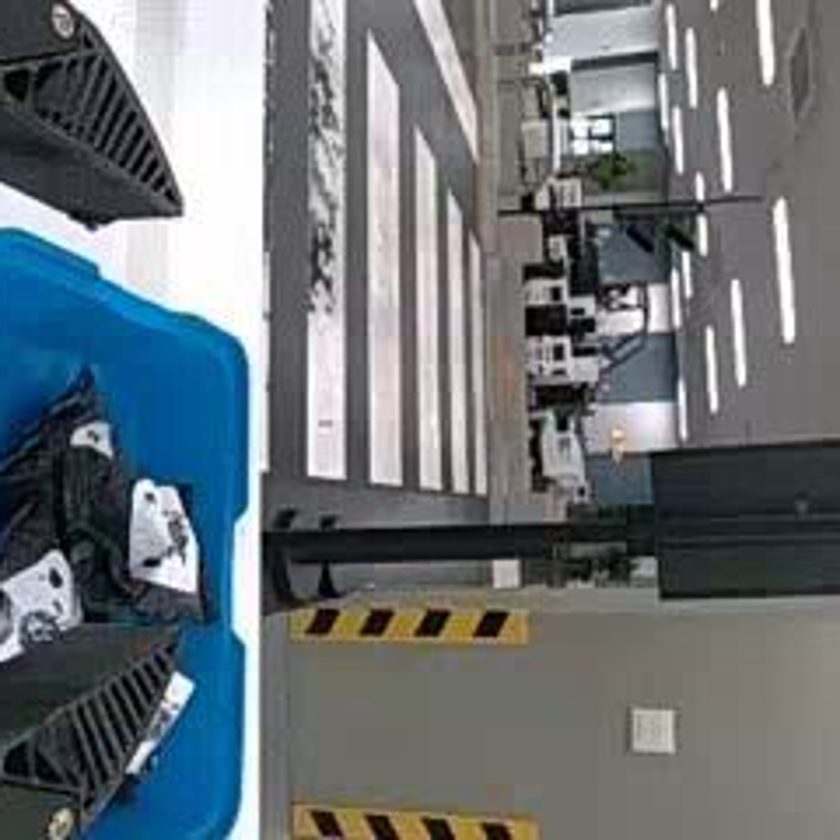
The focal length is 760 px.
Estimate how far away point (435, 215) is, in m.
5.10
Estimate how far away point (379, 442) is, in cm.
365.7
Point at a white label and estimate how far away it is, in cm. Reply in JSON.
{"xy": [162, 540], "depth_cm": 40.4}
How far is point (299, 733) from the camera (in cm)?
249.7
